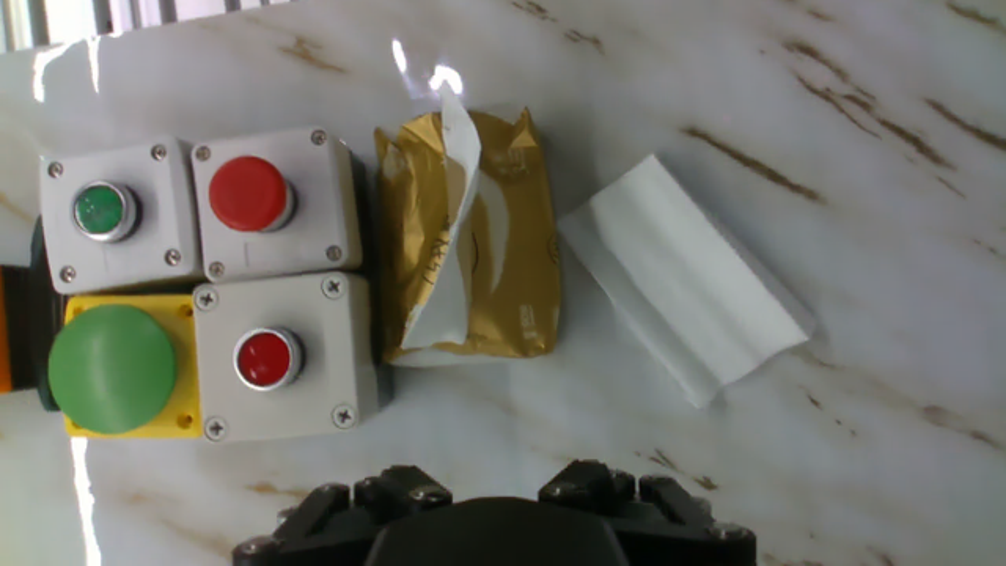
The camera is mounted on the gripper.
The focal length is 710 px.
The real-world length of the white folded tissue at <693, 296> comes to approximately 13 cm.
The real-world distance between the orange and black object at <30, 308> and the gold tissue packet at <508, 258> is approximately 27 cm.
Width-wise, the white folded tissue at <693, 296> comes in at 8 cm.
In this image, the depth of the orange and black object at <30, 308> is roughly 39 cm.
